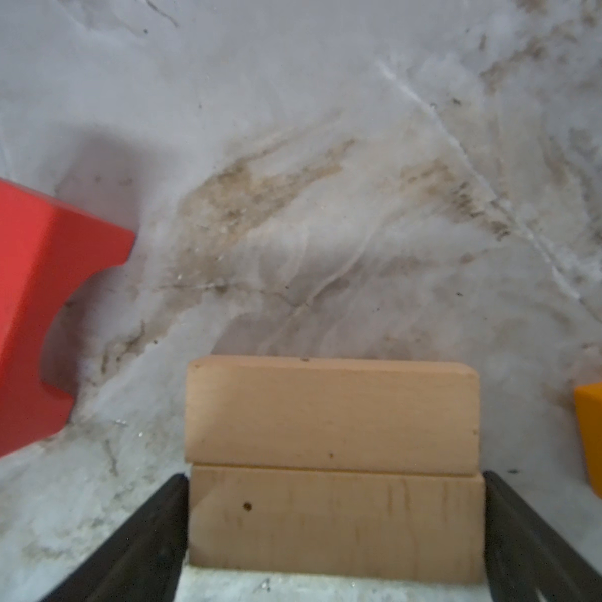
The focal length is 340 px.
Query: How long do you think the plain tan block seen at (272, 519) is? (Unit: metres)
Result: 0.074 m.
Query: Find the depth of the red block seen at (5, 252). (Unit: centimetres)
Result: 7.4 cm.
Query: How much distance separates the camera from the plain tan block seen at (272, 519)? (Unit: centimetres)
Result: 8.5 cm.
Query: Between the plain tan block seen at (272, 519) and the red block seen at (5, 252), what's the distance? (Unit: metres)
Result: 0.085 m.
